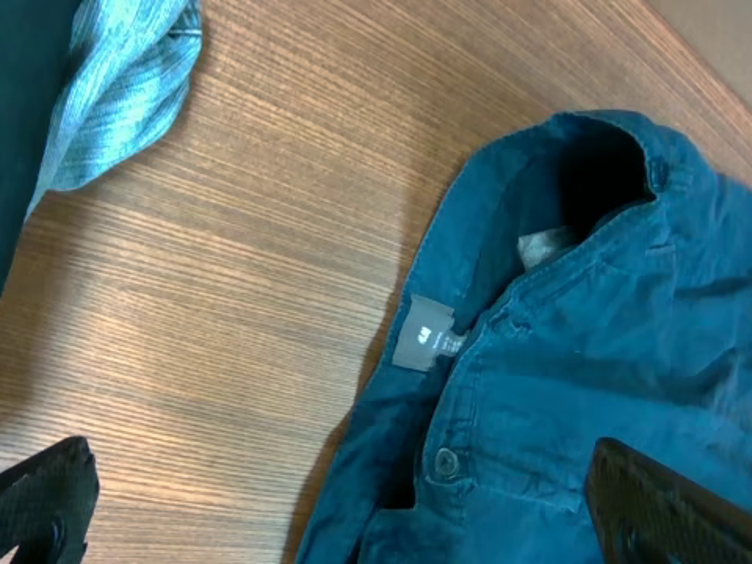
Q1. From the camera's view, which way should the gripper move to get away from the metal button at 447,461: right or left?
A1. left

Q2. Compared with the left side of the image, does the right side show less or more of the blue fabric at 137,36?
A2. less

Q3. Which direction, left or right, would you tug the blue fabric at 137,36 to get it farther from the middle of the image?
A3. left

